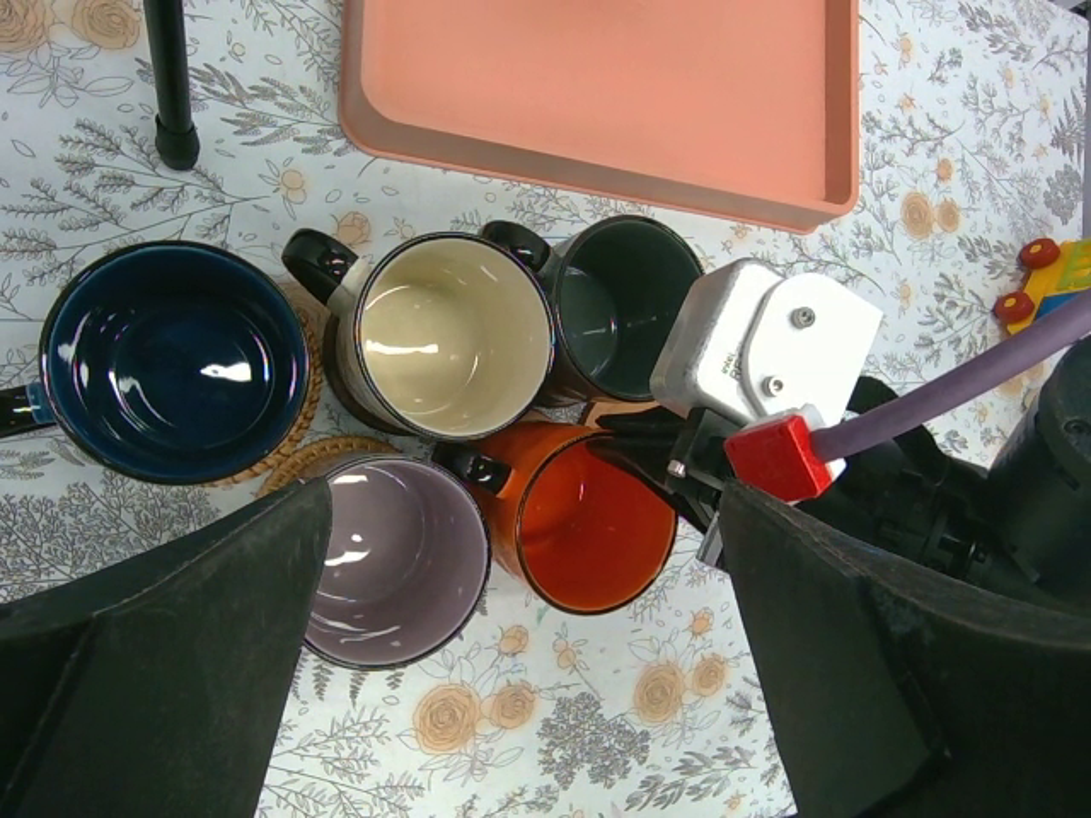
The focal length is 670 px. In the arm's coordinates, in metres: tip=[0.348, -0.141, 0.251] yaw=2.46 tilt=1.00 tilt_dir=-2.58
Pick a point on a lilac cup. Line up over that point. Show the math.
Lilac cup: at (406, 554)
Where the gripper would land: (378, 472)
Error right in the image: about 0.034 m
Error up in the image: about -0.047 m
Image right, in the arm's axes = (cos(yaw), sin(yaw)) = (cos(2.46), sin(2.46)) = (-0.777, 0.630)
Image up, in the arm's axes = (-sin(yaw), cos(yaw)) = (-0.630, -0.777)
Move = error right * image right + error up * image up = 0.034 * (-0.777, 0.630) + (-0.047) * (-0.630, -0.777) = (0.003, 0.058) m
New position = tip + move = (0.348, -0.141) + (0.003, 0.058) = (0.351, -0.083) m
Distance to move = sqrt(0.003^2 + 0.058^2) = 0.058 m
Lined up already (within 0.02 m)? 0.058 >= 0.02, so no
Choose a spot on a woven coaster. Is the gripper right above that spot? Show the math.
Woven coaster: at (331, 447)
Where the gripper would land: (378, 472)
Error right in the image: about -0.004 m
Error up in the image: about 0.010 m
Image right, in the arm's axes = (cos(yaw), sin(yaw)) = (cos(2.46), sin(2.46)) = (-0.777, 0.630)
Image up, in the arm's axes = (-sin(yaw), cos(yaw)) = (-0.630, -0.777)
Move = error right * image right + error up * image up = -0.004 * (-0.777, 0.630) + 0.010 * (-0.630, -0.777) = (-0.003, -0.010) m
New position = tip + move = (0.348, -0.141) + (-0.003, -0.010) = (0.345, -0.151) m
Distance to move = sqrt((-0.003)^2 + (-0.010)^2) = 0.010 m
Lined up (within 0.02 m)? 0.010 < 0.02, so yes
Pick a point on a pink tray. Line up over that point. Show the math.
Pink tray: at (706, 106)
Where the gripper would land: (378, 472)
Error right in the image: about 0.227 m
Error up in the image: about 0.234 m
Image right, in the arm's axes = (cos(yaw), sin(yaw)) = (cos(2.46), sin(2.46)) = (-0.777, 0.630)
Image up, in the arm's axes = (-sin(yaw), cos(yaw)) = (-0.630, -0.777)
Move = error right * image right + error up * image up = 0.227 * (-0.777, 0.630) + 0.234 * (-0.630, -0.777) = (-0.324, -0.039) m
New position = tip + move = (0.348, -0.141) + (-0.324, -0.039) = (0.024, -0.180) m
Distance to move = sqrt((-0.324)^2 + (-0.039)^2) = 0.326 m
Lined up already (within 0.02 m)? 0.326 >= 0.02, so no
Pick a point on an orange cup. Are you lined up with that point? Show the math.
Orange cup: at (577, 527)
Where the gripper would land: (378, 472)
Error right in the image: about 0.123 m
Error up in the image: about -0.034 m
Image right, in the arm's axes = (cos(yaw), sin(yaw)) = (cos(2.46), sin(2.46)) = (-0.777, 0.630)
Image up, in the arm's axes = (-sin(yaw), cos(yaw)) = (-0.630, -0.777)
Move = error right * image right + error up * image up = 0.123 * (-0.777, 0.630) + (-0.034) * (-0.630, -0.777) = (-0.074, 0.104) m
New position = tip + move = (0.348, -0.141) + (-0.074, 0.104) = (0.274, -0.037) m
Distance to move = sqrt((-0.074)^2 + 0.104^2) = 0.128 m
Lined up (within 0.02 m)? 0.128 >= 0.02, so no
